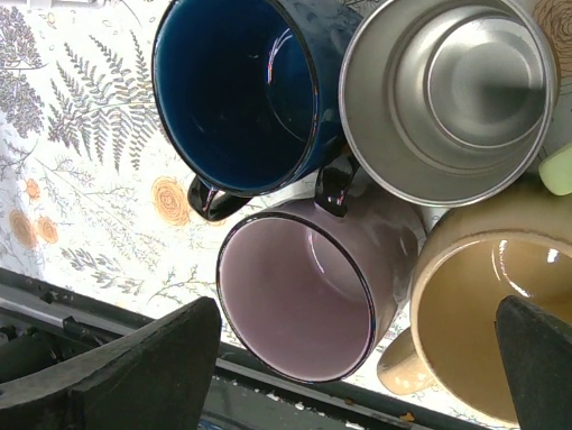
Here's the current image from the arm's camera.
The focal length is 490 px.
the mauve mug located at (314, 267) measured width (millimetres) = 84
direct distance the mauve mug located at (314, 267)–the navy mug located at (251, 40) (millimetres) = 133
